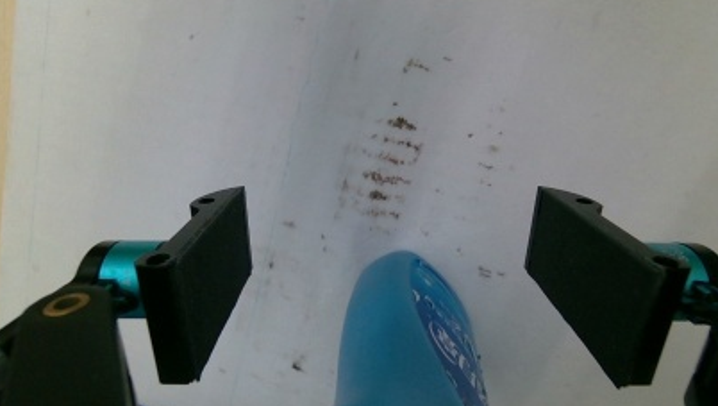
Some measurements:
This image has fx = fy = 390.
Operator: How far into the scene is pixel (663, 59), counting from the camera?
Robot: 20.2 cm
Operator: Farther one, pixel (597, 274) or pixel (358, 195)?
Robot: Pixel (358, 195)
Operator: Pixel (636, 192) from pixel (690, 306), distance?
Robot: 17.5 cm
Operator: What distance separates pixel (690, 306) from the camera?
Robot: 7.2 cm
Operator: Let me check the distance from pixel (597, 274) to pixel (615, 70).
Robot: 17.4 cm
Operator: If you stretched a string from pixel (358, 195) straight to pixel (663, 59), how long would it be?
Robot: 17.9 cm
